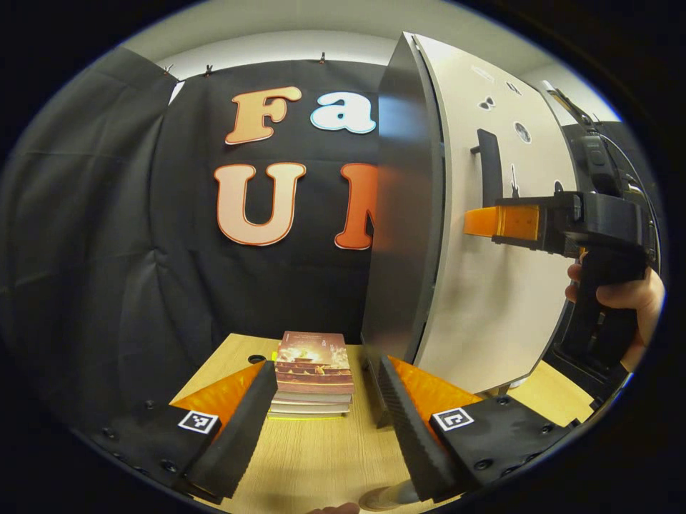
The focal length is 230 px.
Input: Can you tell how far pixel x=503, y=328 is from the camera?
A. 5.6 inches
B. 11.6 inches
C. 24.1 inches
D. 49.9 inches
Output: B
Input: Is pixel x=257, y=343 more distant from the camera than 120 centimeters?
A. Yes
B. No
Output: B
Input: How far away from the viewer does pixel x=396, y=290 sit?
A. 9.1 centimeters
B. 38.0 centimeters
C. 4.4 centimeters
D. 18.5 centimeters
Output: B
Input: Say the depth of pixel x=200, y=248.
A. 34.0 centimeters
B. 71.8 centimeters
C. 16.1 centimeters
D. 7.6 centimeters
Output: B
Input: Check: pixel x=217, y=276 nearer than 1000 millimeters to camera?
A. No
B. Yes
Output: B
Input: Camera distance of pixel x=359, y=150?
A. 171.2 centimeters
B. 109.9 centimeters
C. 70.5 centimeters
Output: C
